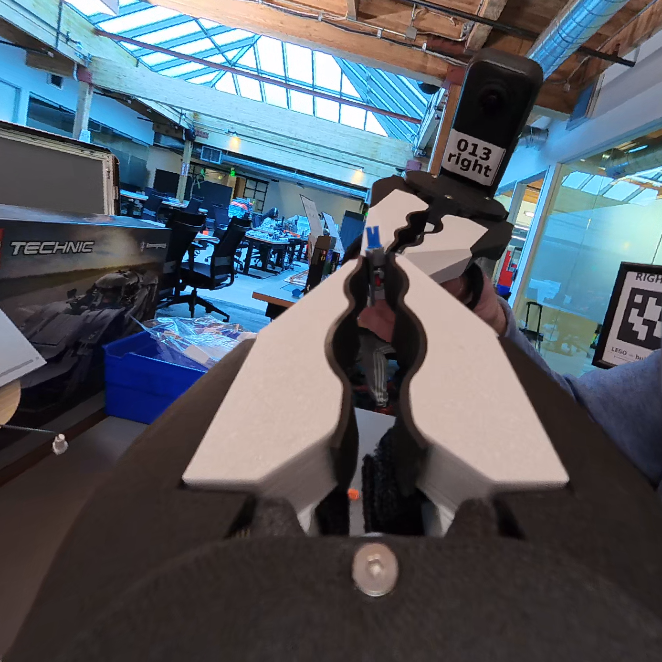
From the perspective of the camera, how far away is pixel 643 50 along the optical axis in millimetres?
2589

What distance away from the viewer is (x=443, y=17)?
3.493m

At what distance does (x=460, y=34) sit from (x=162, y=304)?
150.02 inches

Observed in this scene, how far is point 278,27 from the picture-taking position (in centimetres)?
378.5

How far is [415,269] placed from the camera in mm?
118

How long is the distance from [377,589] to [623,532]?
1.44 inches

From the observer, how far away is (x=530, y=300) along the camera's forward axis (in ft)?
13.404

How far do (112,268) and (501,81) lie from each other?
0.555 m

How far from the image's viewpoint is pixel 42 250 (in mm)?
451

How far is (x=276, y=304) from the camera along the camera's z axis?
6.297ft

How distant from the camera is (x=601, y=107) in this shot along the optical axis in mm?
3059

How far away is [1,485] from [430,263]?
0.496 meters

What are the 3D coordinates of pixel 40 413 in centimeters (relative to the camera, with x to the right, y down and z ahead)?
(-35.0, 9.6, 53.4)

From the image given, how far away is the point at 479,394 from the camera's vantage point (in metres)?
0.077

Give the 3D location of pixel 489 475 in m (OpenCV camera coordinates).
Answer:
(0.027, 0.024, 0.063)

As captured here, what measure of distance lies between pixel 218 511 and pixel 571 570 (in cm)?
5.0

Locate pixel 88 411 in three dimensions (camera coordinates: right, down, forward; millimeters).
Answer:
(-331, 107, 598)

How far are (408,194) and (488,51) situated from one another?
3.66 inches
